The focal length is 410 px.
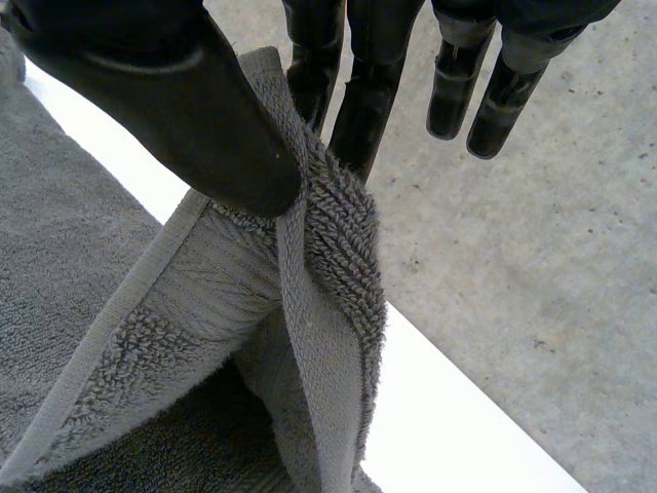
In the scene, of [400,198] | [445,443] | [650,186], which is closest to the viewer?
[445,443]

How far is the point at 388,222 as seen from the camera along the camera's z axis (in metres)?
0.650

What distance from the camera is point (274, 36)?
2.455ft

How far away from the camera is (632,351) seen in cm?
50.3

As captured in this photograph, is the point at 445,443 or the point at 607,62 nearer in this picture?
the point at 445,443

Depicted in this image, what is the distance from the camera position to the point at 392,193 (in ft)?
2.120

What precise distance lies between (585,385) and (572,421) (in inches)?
2.08

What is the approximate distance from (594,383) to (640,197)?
0.245 m

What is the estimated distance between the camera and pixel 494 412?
549 millimetres

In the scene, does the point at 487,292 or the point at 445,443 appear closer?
the point at 445,443

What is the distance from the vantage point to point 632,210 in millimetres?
503

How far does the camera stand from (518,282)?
1.848 feet

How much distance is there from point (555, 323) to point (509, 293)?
0.225 feet

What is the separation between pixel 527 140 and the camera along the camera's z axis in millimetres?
557

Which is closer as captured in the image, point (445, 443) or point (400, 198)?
point (445, 443)

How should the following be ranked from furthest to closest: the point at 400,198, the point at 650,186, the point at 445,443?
the point at 400,198, the point at 650,186, the point at 445,443

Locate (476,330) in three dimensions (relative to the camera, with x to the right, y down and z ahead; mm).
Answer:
(221, 127, 588)

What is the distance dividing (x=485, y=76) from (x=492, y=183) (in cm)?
15.6

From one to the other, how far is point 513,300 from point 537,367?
0.095 meters

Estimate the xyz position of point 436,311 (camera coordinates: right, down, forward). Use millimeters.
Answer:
(170, 104, 615)

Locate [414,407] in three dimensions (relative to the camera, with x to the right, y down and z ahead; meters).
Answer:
(0.098, 0.180, 0.441)

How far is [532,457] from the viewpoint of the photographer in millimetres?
510

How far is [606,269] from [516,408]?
8.81 inches
